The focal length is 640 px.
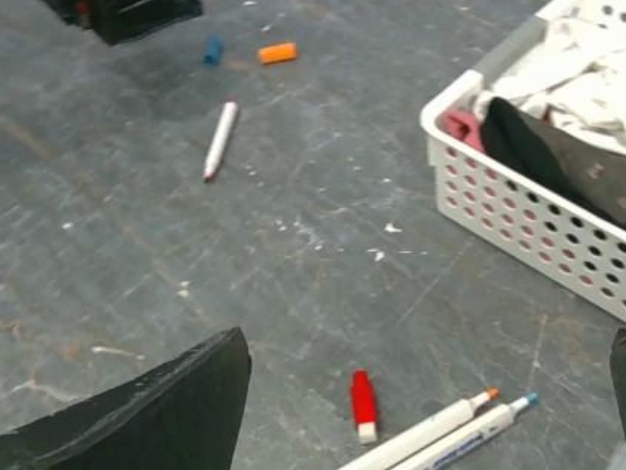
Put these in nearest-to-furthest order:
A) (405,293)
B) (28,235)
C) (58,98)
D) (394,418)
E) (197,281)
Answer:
(394,418) < (405,293) < (197,281) < (28,235) < (58,98)

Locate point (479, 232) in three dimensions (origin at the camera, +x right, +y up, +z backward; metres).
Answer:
(0.112, 0.002, -0.422)

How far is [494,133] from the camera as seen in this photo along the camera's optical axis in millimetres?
360

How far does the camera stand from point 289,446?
35.8 centimetres

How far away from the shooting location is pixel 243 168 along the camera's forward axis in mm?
501

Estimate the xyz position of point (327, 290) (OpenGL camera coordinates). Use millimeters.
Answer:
(11, -36, -420)

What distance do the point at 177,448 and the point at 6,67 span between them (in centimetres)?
58.4

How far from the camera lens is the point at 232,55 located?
593 millimetres

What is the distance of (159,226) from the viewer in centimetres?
47.4

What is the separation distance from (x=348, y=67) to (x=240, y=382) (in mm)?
454

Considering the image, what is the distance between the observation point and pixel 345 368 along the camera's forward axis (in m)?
0.38

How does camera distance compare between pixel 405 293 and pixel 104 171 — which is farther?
pixel 104 171

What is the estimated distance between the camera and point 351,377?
377mm

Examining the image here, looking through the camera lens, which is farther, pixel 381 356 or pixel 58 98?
pixel 58 98

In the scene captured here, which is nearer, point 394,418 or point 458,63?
point 394,418

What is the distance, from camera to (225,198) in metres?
0.48

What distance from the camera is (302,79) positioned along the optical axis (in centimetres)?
56.0

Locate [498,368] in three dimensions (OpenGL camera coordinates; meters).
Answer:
(0.110, -0.079, -0.366)

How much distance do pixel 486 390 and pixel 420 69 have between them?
0.993 ft

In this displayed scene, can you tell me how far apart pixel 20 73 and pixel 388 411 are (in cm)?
44.7

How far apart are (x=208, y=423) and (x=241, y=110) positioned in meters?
0.44

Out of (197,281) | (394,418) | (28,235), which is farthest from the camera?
(28,235)

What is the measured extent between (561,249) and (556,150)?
0.193 feet
